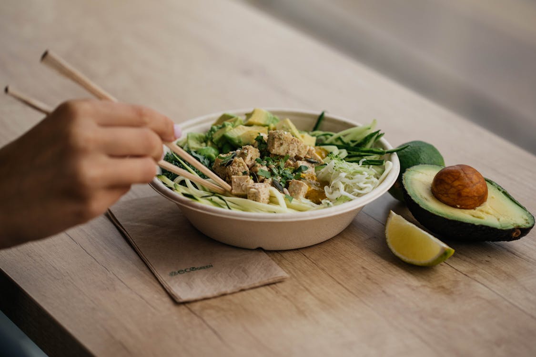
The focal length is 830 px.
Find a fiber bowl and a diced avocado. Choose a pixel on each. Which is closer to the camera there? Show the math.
Fiber bowl: pixel (274, 222), depth ~ 65.9 cm
Diced avocado: pixel (244, 134), depth ~ 76.8 cm
Compare the depths: 65.9 < 76.8
Closer: fiber bowl
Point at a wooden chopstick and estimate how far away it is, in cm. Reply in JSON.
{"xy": [103, 94], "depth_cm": 61.6}
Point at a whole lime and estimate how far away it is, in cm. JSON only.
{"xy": [413, 159], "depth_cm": 76.8}
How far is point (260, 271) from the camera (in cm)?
67.9
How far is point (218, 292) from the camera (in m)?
0.66
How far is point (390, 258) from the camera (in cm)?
70.8
